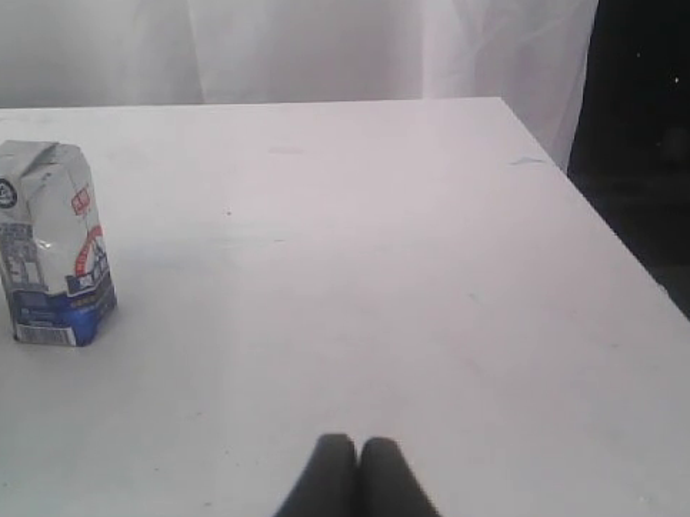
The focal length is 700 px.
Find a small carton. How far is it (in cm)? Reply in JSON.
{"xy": [33, 192], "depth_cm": 34.3}
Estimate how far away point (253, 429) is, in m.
0.345
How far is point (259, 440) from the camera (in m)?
0.338
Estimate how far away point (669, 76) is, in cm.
218.8
